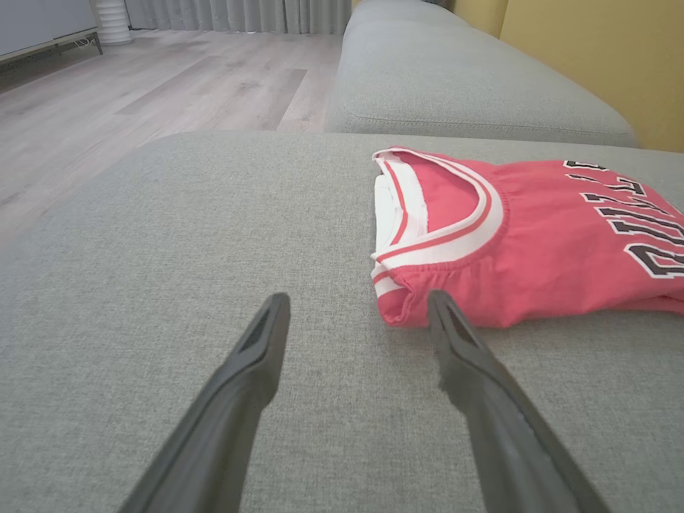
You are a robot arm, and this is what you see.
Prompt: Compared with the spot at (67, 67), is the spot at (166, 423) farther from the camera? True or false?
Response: False

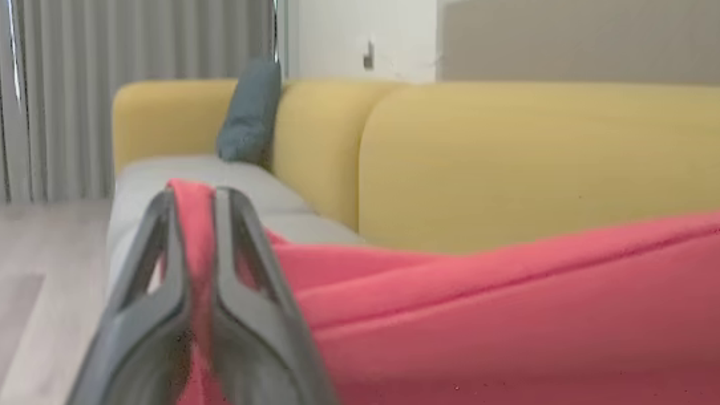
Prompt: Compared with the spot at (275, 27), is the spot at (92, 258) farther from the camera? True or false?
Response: False

